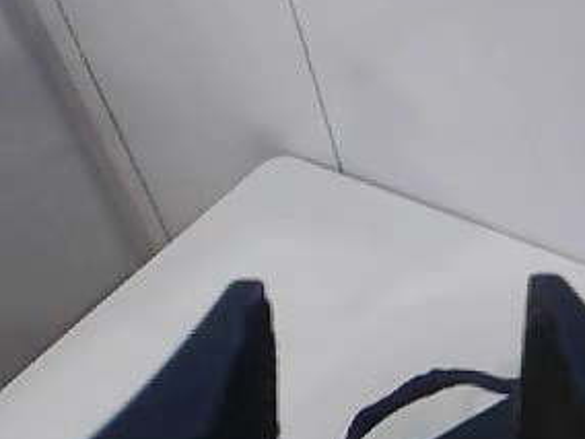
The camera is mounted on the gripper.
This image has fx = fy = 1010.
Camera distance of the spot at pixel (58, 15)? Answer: 125.3cm.
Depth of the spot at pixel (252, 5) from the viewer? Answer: 97.7cm.
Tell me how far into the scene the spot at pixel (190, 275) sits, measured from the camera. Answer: 103.6cm.
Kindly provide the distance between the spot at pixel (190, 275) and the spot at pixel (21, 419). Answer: 20.1cm.
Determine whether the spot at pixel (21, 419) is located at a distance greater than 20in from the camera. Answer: Yes.
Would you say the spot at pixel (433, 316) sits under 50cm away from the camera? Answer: No.
